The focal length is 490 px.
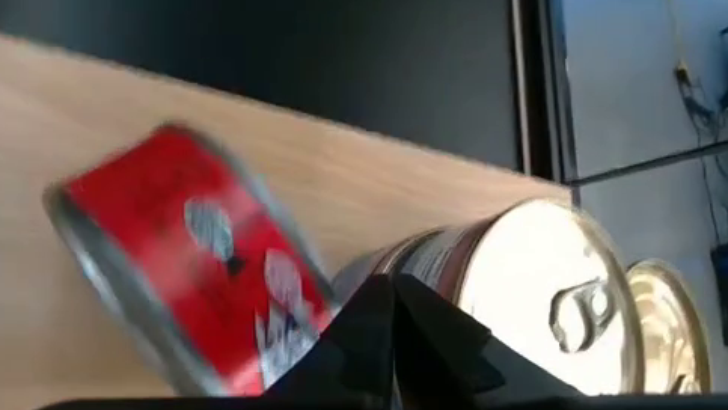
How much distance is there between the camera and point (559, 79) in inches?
15.01

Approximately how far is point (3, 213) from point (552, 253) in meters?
0.164

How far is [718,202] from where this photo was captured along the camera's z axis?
8.090 feet

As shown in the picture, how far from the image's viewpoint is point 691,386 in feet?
0.701

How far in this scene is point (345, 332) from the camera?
0.247ft

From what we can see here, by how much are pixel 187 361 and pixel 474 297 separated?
0.070 m

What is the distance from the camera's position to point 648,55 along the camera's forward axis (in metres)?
2.343

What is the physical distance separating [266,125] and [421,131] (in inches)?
5.28

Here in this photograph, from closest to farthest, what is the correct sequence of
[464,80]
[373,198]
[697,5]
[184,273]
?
[184,273], [373,198], [464,80], [697,5]

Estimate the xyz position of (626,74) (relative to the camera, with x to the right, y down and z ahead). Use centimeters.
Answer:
(115.5, -57.4, 219.0)

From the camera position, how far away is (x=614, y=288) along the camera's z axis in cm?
16.1

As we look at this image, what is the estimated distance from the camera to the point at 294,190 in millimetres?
197

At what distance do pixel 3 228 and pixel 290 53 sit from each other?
169mm

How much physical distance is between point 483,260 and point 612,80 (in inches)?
90.69

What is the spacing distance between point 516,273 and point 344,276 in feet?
0.255

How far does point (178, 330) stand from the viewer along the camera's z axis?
10.4 centimetres

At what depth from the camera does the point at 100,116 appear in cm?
16.2

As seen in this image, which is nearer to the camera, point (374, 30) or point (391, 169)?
point (391, 169)

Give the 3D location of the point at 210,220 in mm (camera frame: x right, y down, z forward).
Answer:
(-36, 4, 113)

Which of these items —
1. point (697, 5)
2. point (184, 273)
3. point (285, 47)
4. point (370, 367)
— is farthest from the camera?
point (697, 5)

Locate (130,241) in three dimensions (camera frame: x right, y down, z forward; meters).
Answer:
(-0.051, 0.008, 0.104)

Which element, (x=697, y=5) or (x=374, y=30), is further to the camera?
(x=697, y=5)

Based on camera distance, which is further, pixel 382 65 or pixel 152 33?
pixel 382 65
